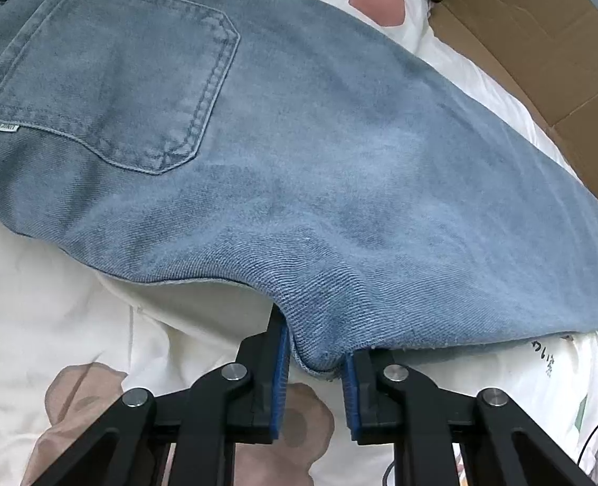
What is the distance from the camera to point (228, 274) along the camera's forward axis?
0.421ft

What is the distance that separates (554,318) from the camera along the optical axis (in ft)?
0.81

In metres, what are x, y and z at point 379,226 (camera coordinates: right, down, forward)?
(0.054, -0.011, 0.214)

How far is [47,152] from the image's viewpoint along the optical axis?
14.0cm

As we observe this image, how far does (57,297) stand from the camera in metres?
0.16

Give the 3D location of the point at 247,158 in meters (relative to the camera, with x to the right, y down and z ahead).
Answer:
(-0.033, -0.053, 0.199)

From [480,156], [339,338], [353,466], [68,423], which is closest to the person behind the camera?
[339,338]

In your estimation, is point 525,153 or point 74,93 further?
point 525,153

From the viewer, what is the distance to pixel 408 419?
0.06 meters

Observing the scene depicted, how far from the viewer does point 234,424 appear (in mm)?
65

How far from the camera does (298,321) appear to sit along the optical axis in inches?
4.12

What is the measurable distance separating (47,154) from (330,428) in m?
0.25

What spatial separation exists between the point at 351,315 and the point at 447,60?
417 millimetres

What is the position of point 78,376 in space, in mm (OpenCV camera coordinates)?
(-134, 83, 152)

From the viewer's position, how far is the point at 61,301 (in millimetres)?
157

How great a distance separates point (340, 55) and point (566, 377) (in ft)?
1.43

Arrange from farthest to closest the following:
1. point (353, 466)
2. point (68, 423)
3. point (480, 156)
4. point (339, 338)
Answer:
point (480, 156) > point (353, 466) > point (68, 423) > point (339, 338)

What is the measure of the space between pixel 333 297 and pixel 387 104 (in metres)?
0.21

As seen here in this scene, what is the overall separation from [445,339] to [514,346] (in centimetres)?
17.6

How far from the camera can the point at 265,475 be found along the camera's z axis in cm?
17.8

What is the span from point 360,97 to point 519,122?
30.6cm

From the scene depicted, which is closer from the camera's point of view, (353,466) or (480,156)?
(353,466)

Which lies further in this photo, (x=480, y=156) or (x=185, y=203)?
(x=480, y=156)
